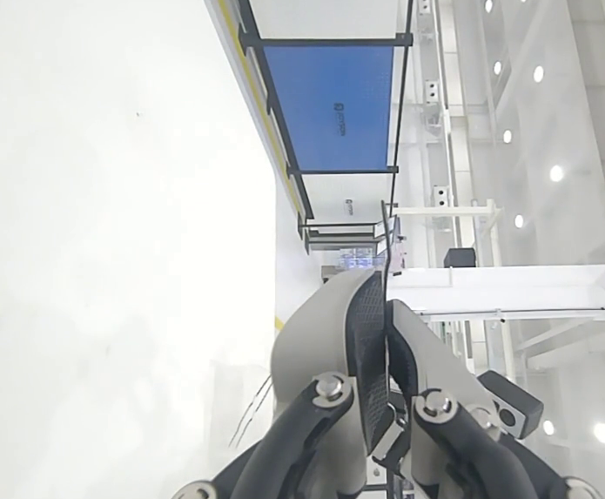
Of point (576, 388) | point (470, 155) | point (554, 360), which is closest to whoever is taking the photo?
point (576, 388)

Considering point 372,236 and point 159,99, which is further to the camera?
point 372,236

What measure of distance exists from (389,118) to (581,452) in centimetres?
385.8

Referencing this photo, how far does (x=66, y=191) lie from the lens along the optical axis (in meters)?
0.264

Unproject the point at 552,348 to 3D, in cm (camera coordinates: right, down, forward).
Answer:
(306.7, 120.2, 420.8)

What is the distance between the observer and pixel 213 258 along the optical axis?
1.549 feet

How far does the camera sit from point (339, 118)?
3.018 m

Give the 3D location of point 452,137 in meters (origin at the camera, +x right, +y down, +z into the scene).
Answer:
(2.339, -1.752, 5.991)

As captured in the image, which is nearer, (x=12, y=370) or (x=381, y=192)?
(x=12, y=370)

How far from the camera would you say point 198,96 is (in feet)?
1.507

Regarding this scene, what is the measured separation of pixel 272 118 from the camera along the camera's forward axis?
125.87 inches

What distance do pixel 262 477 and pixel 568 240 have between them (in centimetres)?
512.5

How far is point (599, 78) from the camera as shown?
13.686 feet

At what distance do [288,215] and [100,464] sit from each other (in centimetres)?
329.9

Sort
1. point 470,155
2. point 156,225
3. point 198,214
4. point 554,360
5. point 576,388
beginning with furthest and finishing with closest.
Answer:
point 470,155 > point 554,360 > point 576,388 > point 198,214 > point 156,225

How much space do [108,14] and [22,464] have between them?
285 millimetres

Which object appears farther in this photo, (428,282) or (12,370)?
(428,282)

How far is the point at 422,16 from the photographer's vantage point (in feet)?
21.626

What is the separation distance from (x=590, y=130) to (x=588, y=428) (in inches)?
128.59

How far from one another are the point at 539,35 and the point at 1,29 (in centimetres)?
664.9

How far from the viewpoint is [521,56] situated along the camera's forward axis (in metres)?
5.362

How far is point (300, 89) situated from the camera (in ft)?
9.403

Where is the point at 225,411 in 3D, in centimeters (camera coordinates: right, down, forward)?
(-8.8, 18.8, 45.7)
